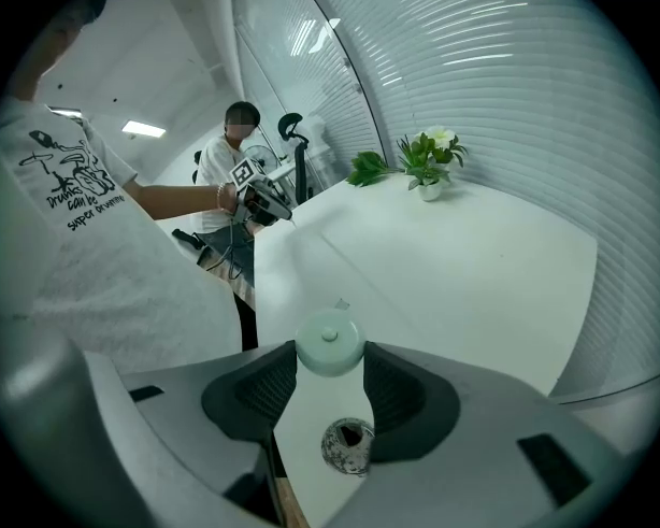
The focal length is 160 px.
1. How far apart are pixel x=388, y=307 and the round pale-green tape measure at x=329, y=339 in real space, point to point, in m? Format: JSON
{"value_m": 0.146}
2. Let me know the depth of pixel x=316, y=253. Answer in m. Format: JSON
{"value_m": 0.381}
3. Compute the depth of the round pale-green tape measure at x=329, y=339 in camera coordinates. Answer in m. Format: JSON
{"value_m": 0.096}
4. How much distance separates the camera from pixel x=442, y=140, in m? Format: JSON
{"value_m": 0.269}
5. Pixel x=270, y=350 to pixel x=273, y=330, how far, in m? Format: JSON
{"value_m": 0.206}
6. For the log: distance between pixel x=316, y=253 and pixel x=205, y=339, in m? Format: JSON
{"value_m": 0.278}
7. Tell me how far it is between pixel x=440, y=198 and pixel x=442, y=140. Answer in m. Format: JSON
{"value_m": 0.135}
